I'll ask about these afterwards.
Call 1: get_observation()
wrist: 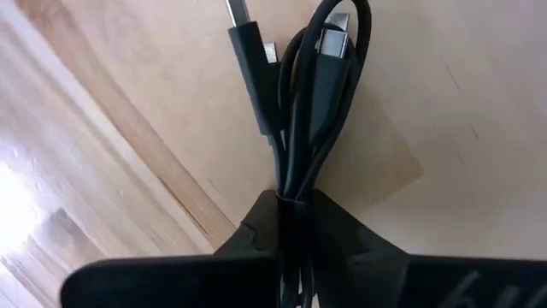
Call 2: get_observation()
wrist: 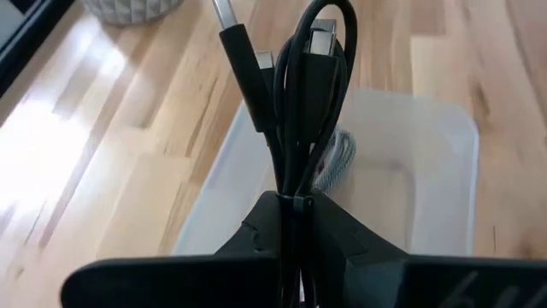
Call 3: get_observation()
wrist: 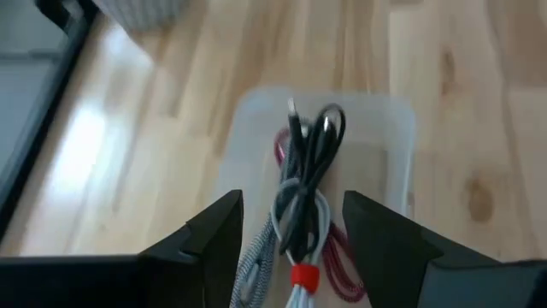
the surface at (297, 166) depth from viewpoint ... 8.8 in
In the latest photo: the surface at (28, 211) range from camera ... 12.4 in
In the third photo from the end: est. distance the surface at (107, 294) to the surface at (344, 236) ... 2.1 in
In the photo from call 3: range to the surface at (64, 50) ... 14.6 in
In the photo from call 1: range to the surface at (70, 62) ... 3.7 in
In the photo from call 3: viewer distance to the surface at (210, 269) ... 2.6 in
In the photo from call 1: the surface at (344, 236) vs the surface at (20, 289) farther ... The surface at (20, 289)
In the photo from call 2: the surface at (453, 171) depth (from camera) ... 7.6 in
